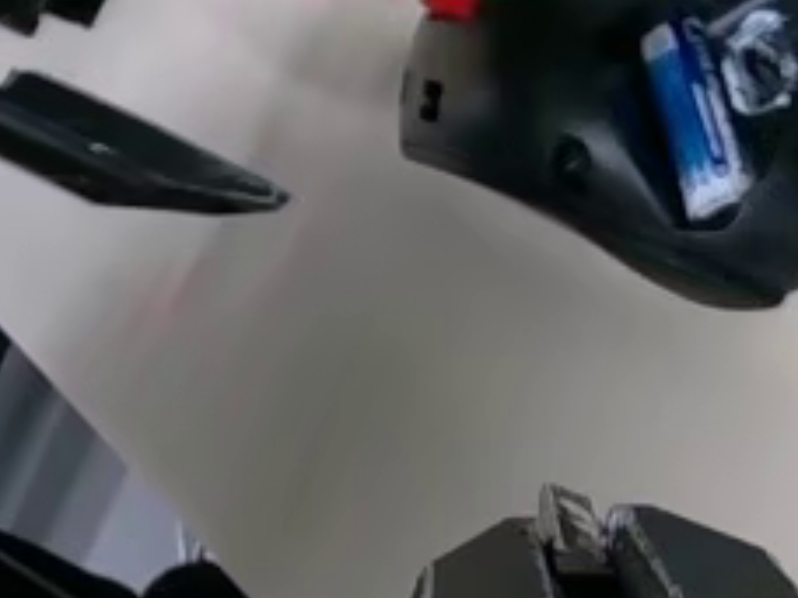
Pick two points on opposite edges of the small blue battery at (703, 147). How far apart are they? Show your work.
Physical span ~ 3.2 cm
Opposite edges: (665, 25), (725, 215)
Span in the image = sqrt((725 - 665)**2 + (215 - 25)**2) = 199 px
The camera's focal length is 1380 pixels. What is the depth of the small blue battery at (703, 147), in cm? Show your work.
Distance = focal length * physical span / span in the image = 1380 * 3.2 / 199 = 22.2 cm
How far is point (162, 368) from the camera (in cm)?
32.9
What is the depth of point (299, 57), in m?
0.321
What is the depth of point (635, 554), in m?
0.087
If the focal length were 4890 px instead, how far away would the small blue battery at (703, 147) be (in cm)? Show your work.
Distance = focal length * physical span / span in the image = 4890 * 3.2 / 199 = 78.6 cm
